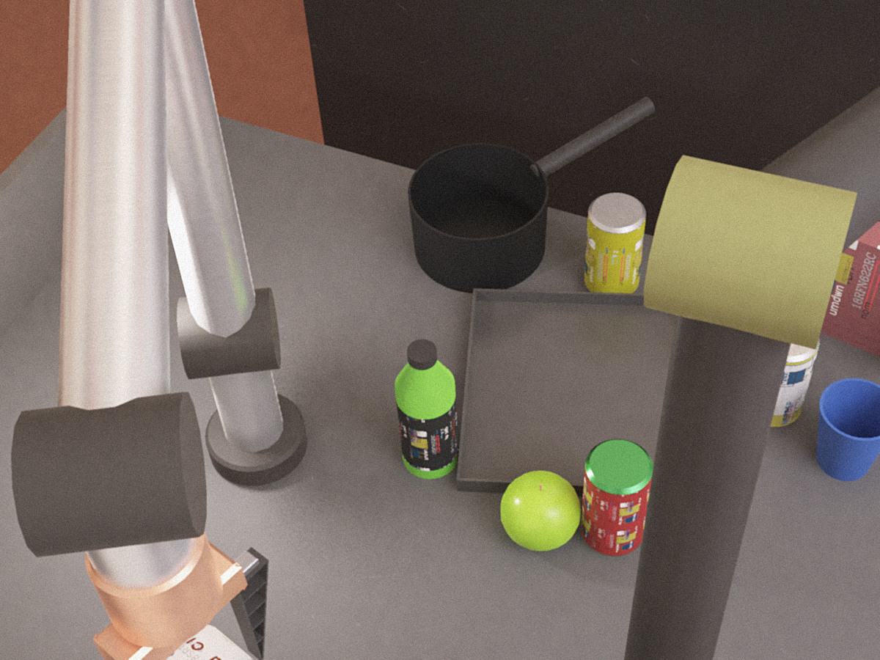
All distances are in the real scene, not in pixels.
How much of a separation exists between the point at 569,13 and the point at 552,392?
26.00 inches

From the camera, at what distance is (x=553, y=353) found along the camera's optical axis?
153.2 centimetres

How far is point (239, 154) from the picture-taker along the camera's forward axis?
5.866 ft

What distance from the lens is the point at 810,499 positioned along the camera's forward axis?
1389mm

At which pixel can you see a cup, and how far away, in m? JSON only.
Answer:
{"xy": [852, 419], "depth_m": 1.412}

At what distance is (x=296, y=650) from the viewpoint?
130.2 centimetres

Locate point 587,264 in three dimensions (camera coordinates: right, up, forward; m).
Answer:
(0.176, 0.078, 1.565)

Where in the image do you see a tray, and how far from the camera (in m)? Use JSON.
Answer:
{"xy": [558, 382], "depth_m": 1.503}

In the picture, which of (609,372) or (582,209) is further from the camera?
(582,209)

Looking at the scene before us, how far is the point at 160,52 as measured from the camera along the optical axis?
0.87 m

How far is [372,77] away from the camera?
215.1cm

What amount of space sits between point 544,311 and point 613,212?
0.491 ft

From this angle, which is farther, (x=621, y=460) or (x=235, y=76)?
(x=235, y=76)

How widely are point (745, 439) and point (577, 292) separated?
0.91 m

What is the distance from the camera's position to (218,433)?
143.7 centimetres

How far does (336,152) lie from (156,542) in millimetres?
1109

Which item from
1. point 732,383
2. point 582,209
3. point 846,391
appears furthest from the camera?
point 582,209

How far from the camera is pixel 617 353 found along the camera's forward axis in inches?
60.11

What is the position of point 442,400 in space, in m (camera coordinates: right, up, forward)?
(0.003, -0.072, 1.336)
